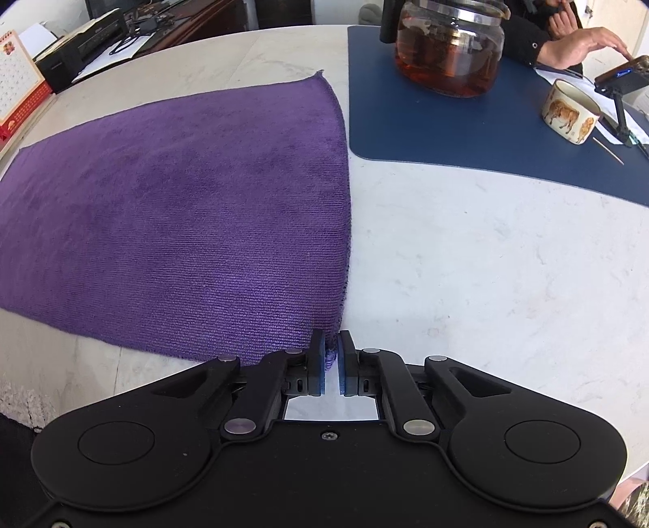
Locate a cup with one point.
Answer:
[570, 112]

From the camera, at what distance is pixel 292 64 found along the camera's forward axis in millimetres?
336

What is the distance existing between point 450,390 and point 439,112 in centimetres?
29.4

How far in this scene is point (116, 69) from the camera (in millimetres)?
435

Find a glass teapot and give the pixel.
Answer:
[450,49]

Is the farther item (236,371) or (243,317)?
(243,317)

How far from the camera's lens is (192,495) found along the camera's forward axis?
3.6 cm

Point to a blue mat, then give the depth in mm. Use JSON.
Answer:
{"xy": [467, 134], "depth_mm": 257}

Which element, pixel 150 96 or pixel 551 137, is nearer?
pixel 551 137

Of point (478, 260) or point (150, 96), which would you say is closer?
point (478, 260)

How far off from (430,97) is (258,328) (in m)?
0.297

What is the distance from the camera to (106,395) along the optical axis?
152 mm

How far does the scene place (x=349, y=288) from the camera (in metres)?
0.187

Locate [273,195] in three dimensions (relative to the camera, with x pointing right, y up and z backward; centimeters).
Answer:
(-4.1, 5.3, -22.1)

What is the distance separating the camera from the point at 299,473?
4.4cm

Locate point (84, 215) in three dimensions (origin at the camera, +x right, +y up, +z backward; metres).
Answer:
(-0.244, 0.051, -0.227)

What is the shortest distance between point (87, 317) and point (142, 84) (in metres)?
0.398

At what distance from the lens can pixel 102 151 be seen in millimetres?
275

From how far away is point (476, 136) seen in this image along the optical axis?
257 mm

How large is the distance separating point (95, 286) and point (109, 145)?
8.11 inches
